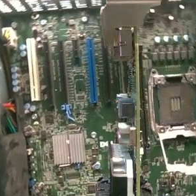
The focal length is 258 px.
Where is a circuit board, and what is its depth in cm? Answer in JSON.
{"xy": [72, 102], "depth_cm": 36.9}
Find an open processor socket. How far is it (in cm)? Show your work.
Pixel: (176, 102)
Edge pixels: (171, 74), (186, 174)
Size in pixels = sqrt((186 - 171)^2 + (174 - 74)^2) = 101 px
Actual size: about 14.1 cm
Depth = focal length * actual size / size in pixels = 258 * 14.1 / 101 = 36.0 cm
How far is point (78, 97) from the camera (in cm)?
36.8
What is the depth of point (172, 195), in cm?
37.6
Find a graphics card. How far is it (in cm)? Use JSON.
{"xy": [124, 181], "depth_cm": 12.3}
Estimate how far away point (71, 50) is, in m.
0.366
